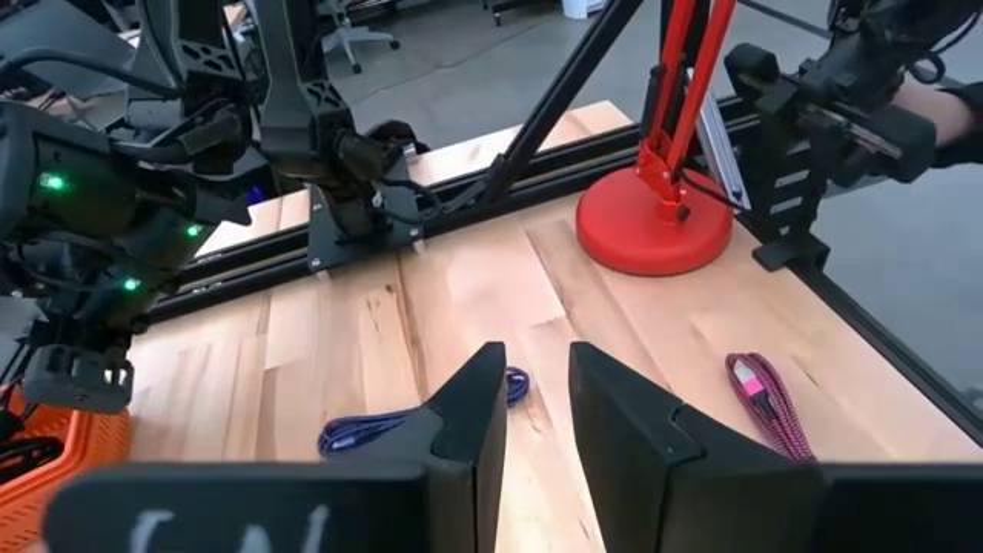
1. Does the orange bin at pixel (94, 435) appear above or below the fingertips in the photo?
below
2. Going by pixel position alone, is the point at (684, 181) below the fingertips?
no
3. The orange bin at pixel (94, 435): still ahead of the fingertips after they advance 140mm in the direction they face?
yes
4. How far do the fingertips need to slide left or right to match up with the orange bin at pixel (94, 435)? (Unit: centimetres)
30.9cm to the left
